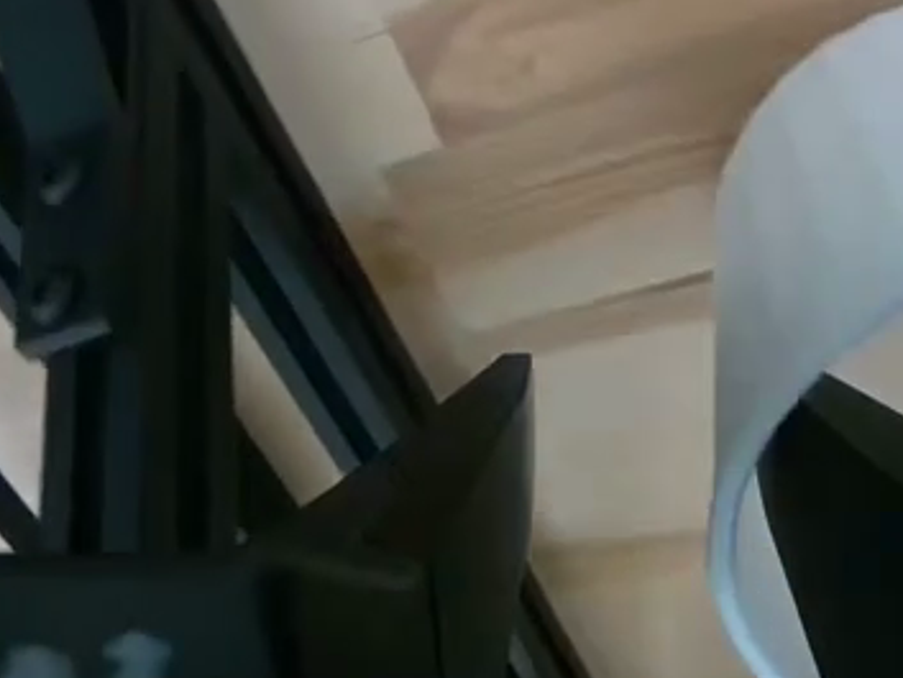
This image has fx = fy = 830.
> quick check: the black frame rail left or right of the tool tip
left
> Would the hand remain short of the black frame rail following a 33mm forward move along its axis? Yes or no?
yes
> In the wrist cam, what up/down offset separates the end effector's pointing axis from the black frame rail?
up: 29mm
